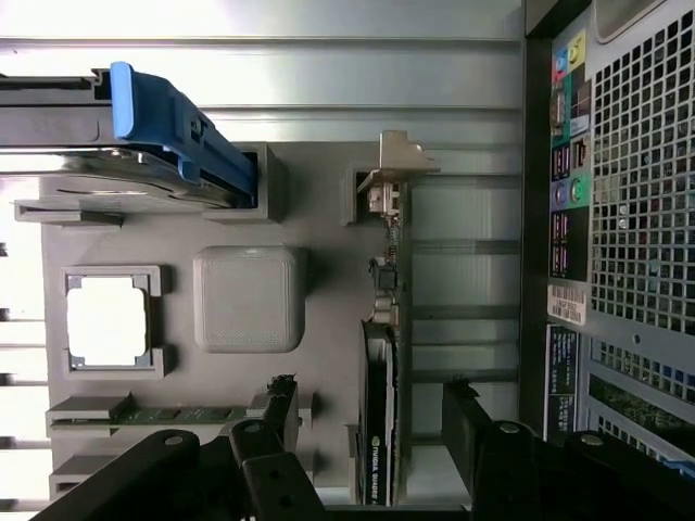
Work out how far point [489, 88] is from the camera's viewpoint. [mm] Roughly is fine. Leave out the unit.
253
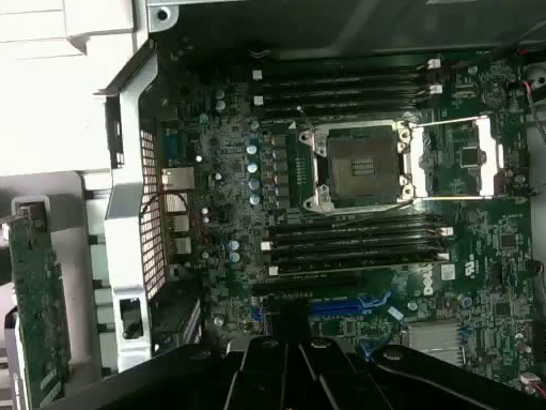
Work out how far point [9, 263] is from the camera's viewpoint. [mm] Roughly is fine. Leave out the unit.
351
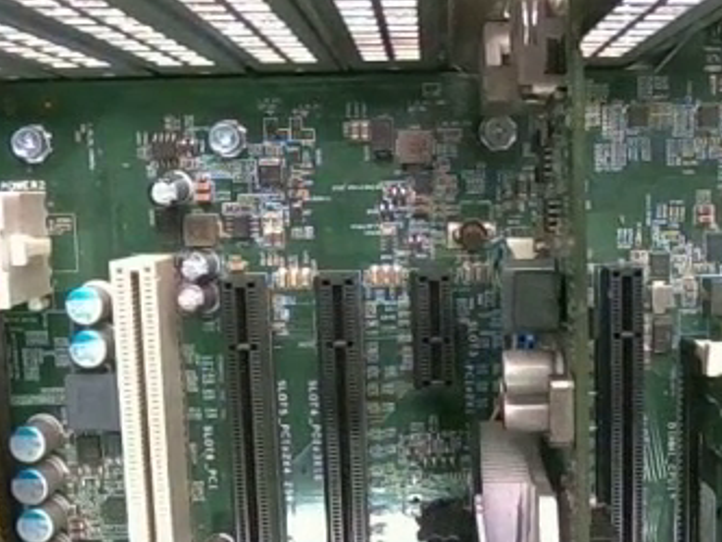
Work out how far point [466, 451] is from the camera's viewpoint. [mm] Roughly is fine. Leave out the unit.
193
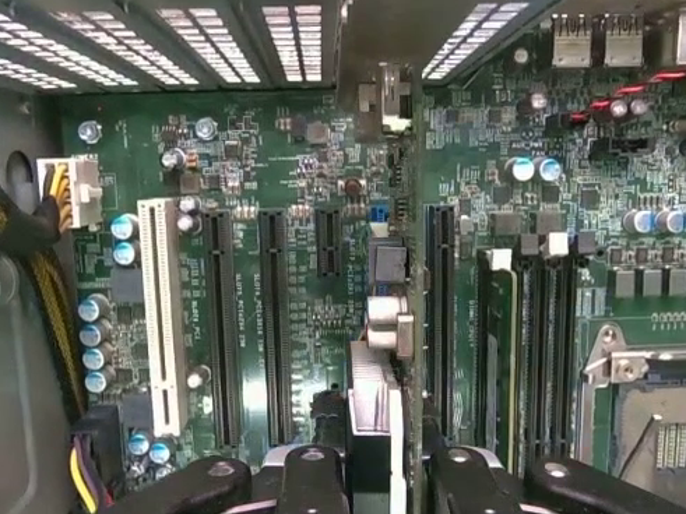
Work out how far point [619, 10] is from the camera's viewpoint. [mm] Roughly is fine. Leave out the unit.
174
